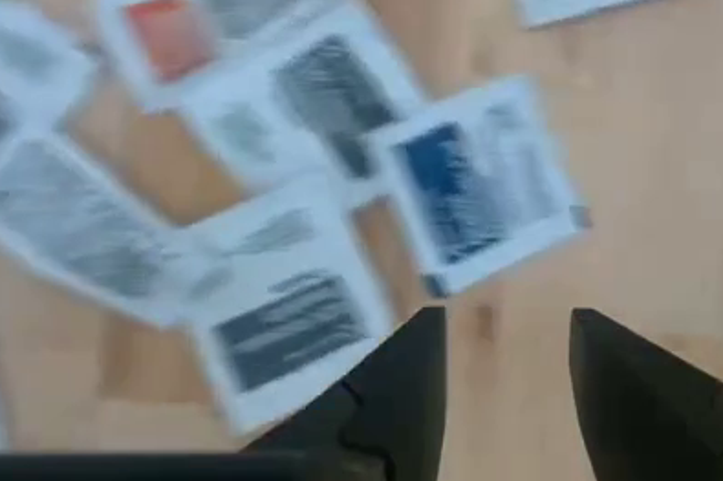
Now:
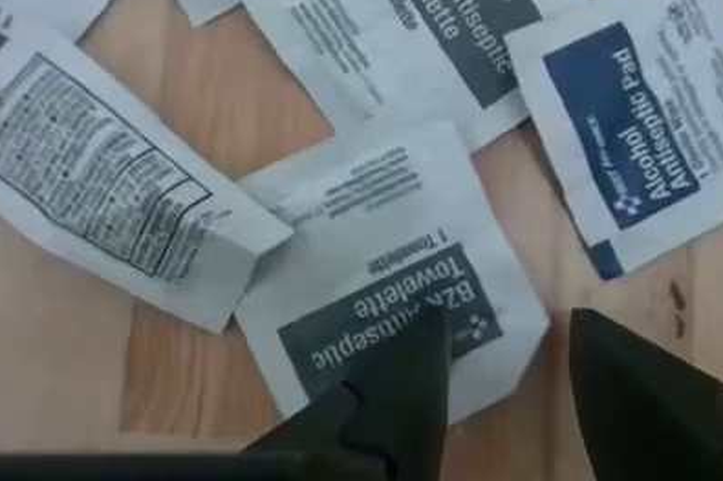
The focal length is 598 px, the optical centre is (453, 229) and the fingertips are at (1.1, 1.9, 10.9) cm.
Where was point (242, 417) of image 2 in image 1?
[188, 388]
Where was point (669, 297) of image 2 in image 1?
[481, 311]
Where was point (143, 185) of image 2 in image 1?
[114, 234]
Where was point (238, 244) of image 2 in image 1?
[183, 274]
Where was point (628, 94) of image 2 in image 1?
[452, 170]
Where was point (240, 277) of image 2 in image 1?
[183, 295]
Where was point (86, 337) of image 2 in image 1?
[76, 334]
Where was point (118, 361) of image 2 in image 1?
[98, 350]
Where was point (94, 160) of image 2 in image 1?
[80, 215]
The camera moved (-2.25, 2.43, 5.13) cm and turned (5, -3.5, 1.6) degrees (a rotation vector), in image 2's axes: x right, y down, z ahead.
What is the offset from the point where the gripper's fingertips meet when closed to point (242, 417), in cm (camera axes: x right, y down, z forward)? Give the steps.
In image 1: (188, 388)
Lens distortion: small
Corrected for the turn = (188, 388) rotated by (-5, 3.5, -1.6) degrees = (229, 448)
Parallax in y = 448 − 417 = 31 px
Pixels from centre = 448 − 229 = 219 px
Depth = (focal length × move down − pixels from centre × move ahead) / parallax = (598 × 2.43 − 219 × 5.13) / 31 = (1453.14 − 1123.47) / 31 = 329.67 / 31 = 10.6 cm
Right of the camera = (x − centre x) × depth / focal length = (242 − 453) × 10.6 / 598 = -3.7 cm
Down from the camera = (y − centre y) × depth / focal length = (417 − 229) × 10.6 / 598 = 3.3 cm
Offset = (right, down, depth) − fingertips = (-3.7, 3.3, 10.6) − (1.1, 1.9, 10.9) = (-4.8, 1.4, -0.3) cm
Is that point where the fingertips would close? maybe
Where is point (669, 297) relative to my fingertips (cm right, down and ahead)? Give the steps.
In image 1: (481, 311)
Lens distortion: small
Corrected for the turn = (481, 311) rotated by (-5, 3.5, -1.6) degrees = (522, 364)
Parallax in x = 522 − 669 = -147 px
Pixels from centre = 522 − 453 = 69 px
Depth = (focal length × move right − pixels from centre × move ahead) / parallax = (598 × (-2.25) − 69 × 5.13) / (-147) = (-1345.5 − 353.97) / (-147) = -1699.47 / (-147) = 11.6 cm
Right of the camera = (x − centre x) × depth / focal length = (669 − 453) × 11.6 / 598 = 4.2 cm
Down from the camera = (y − centre y) × depth / focal length = (297 − 229) × 11.6 / 598 = 1.3 cm
Offset = (right, down, depth) − fingertips = (4.2, 1.3, 11.6) − (1.1, 1.9, 10.9) = (3.1, -0.6, 0.7) cm
Is that point where the fingertips would close? maybe
